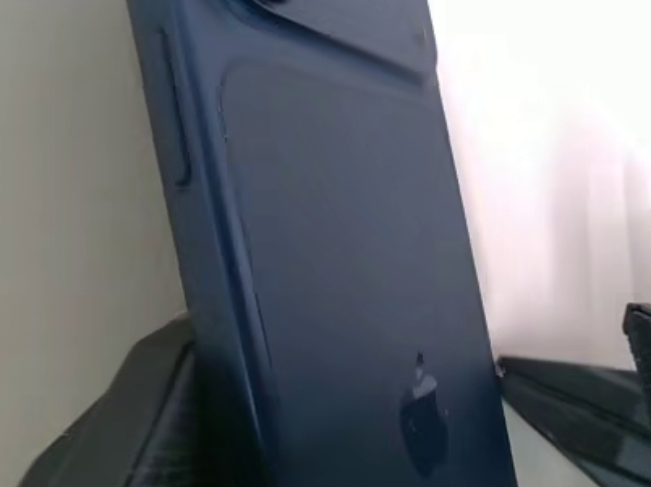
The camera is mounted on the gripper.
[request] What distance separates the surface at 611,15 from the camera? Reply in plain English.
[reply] Around 21.0 centimetres.
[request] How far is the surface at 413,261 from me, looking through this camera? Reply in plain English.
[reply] It's roughly 11.8 centimetres from the lens.
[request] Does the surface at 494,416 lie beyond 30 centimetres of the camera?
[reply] no
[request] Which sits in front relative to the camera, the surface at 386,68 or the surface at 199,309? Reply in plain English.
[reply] The closer one is the surface at 199,309.
